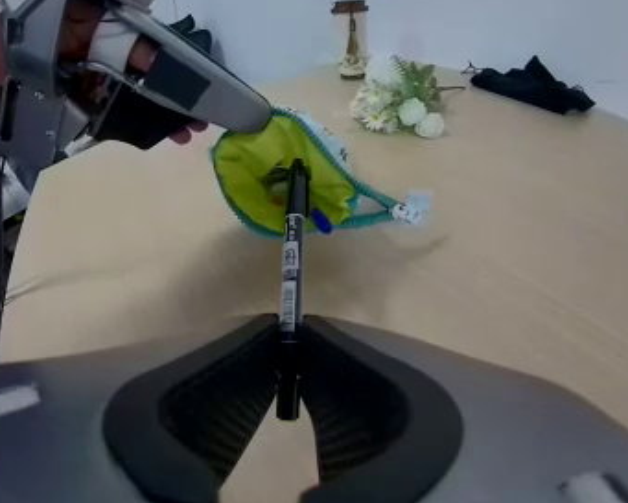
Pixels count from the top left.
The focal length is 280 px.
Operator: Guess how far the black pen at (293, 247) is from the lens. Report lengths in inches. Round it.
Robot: ~5 inches
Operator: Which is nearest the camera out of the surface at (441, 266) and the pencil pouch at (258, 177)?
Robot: The pencil pouch at (258, 177)
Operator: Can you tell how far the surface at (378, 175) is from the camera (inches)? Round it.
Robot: ~13 inches
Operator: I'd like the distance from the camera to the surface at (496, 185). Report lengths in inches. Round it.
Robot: ~11 inches
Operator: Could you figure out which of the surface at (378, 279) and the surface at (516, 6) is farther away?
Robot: The surface at (516, 6)
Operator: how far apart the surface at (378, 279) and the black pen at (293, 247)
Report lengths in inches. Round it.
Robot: ~5 inches
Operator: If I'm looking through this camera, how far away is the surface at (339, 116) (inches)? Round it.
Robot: ~18 inches
